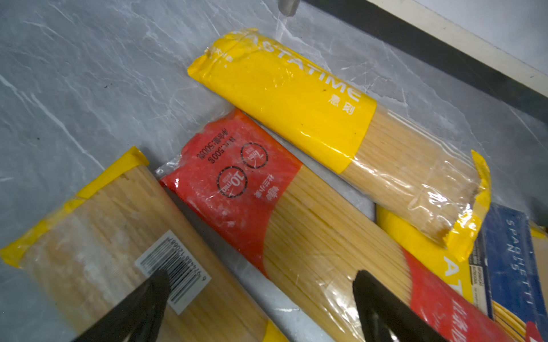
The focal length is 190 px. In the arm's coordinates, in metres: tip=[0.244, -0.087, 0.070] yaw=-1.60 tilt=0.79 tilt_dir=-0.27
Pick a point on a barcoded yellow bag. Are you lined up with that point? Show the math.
Barcoded yellow bag: pixel (113, 237)
Where the gripper would land if lowered vertically: (242, 265)
Gap right in the picture ≈ -0.081 m
Gap up in the picture ≈ 0.021 m
Picture right, in the arm's axes = (cos(yaw), sin(yaw)) = (cos(-1.60), sin(-1.60)) = (-0.029, -1.000)
Picture up, in the arm's axes = (-sin(yaw), cos(yaw)) = (1.000, -0.029)
Move = gap right × picture right + gap up × picture up = -0.081 × (-0.029, -1.000) + 0.021 × (1.000, -0.029) = (0.023, 0.080) m
Target = tip + move = (0.244, -0.087) + (0.023, 0.080) = (0.267, -0.007) m
Length of the move = √(0.023² + 0.080²) = 0.083 m
Lined up (within 0.02 m)? 0.083 ≥ 0.02, so no
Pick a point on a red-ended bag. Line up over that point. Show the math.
Red-ended bag: pixel (296, 221)
Where the gripper would land if lowered vertically: (242, 265)
Gap right in the picture ≈ 0.031 m
Gap up in the picture ≈ 0.029 m
Picture right, in the arm's axes = (cos(yaw), sin(yaw)) = (cos(-1.60), sin(-1.60)) = (-0.029, -1.000)
Picture up, in the arm's axes = (-sin(yaw), cos(yaw)) = (1.000, -0.029)
Move = gap right × picture right + gap up × picture up = 0.031 × (-0.029, -1.000) + 0.029 × (1.000, -0.029) = (0.028, -0.032) m
Target = tip + move = (0.244, -0.087) + (0.028, -0.032) = (0.272, -0.119) m
Length of the move = √(0.028² + (-0.032)²) = 0.043 m
Lined up already (within 0.02 m)? 0.043 ≥ 0.02, so no
